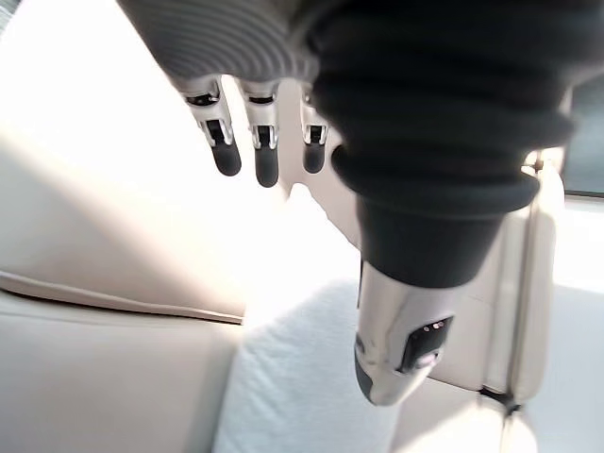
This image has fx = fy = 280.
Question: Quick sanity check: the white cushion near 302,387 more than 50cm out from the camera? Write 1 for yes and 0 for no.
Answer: 0

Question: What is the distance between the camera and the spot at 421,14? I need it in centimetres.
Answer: Somewhere near 4.5cm.

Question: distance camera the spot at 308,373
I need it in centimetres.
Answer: About 30.5cm from the camera.

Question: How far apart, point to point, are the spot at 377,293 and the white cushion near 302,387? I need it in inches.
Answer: Estimated: 10.4in.

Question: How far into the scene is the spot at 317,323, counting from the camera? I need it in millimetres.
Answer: The depth is 304mm.

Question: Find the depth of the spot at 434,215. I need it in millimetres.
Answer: 65mm, roughly.

